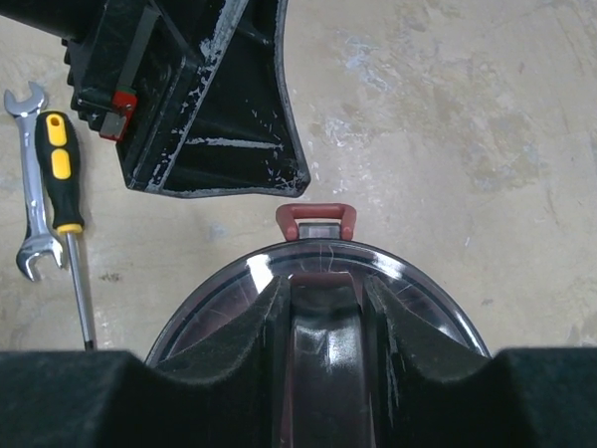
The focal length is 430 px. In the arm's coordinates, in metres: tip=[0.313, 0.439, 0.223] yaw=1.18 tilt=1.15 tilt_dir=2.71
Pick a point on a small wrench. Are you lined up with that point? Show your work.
Small wrench: at (42, 243)
Spot straight below the gripper: (302, 332)
Error right in the image ≈ -0.205 m
Error up in the image ≈ 0.064 m
Image right, in the arm's axes = (cos(yaw), sin(yaw)) = (cos(1.18), sin(1.18)) = (0.381, 0.925)
Image up, in the arm's axes = (-sin(yaw), cos(yaw)) = (-0.925, 0.381)
Move = error right × image right + error up × image up = -0.205 × (0.381, 0.925) + 0.064 × (-0.925, 0.381) = (-0.137, -0.165) m
New position = tip + move = (0.313, 0.439) + (-0.137, -0.165) = (0.176, 0.274) m
Length of the move = √((-0.137)² + (-0.165)²) = 0.214 m
Lined up (within 0.02 m)? 0.214 ≥ 0.02, so no
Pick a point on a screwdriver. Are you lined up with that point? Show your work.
Screwdriver: at (57, 143)
Spot straight below the gripper: (302, 332)
Error right in the image ≈ -0.197 m
Error up in the image ≈ 0.137 m
Image right, in the arm's axes = (cos(yaw), sin(yaw)) = (cos(1.18), sin(1.18)) = (0.381, 0.925)
Image up, in the arm's axes = (-sin(yaw), cos(yaw)) = (-0.925, 0.381)
Move = error right × image right + error up × image up = -0.197 × (0.381, 0.925) + 0.137 × (-0.925, 0.381) = (-0.202, -0.130) m
New position = tip + move = (0.313, 0.439) + (-0.202, -0.130) = (0.111, 0.309) m
Length of the move = √((-0.202)² + (-0.130)²) = 0.240 m
Lined up (within 0.02 m)? 0.240 ≥ 0.02, so no
